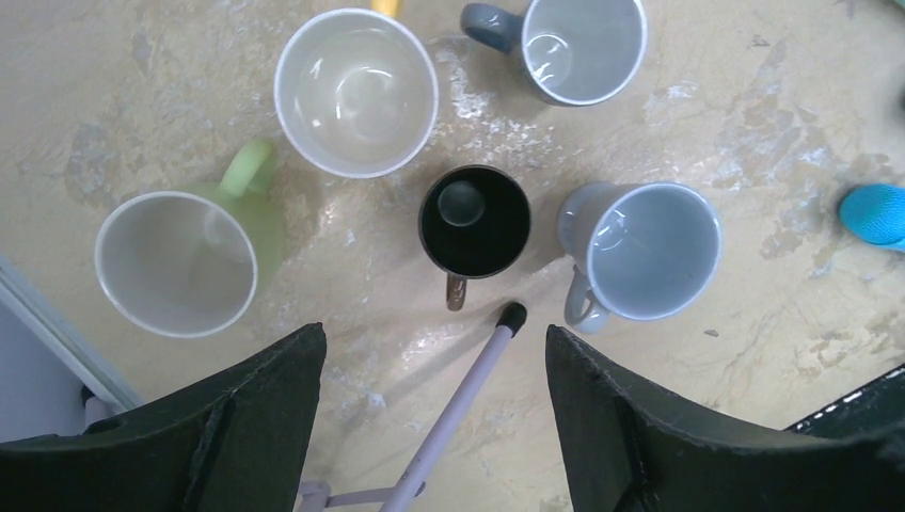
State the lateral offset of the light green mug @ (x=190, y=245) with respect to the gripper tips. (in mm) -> left 185 mm
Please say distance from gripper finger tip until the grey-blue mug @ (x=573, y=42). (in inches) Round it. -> 10 in
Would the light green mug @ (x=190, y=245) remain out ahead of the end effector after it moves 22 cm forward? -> no
